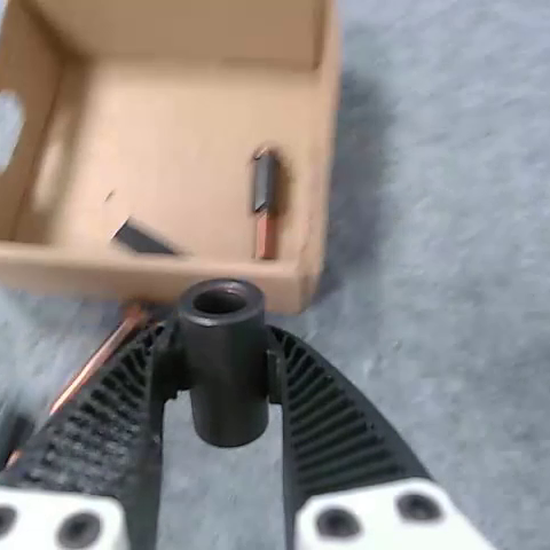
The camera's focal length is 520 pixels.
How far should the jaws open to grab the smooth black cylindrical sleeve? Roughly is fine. About 2 centimeters
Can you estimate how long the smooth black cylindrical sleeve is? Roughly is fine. About 4 centimeters
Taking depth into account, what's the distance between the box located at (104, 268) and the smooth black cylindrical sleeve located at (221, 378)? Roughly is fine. About 14 centimeters
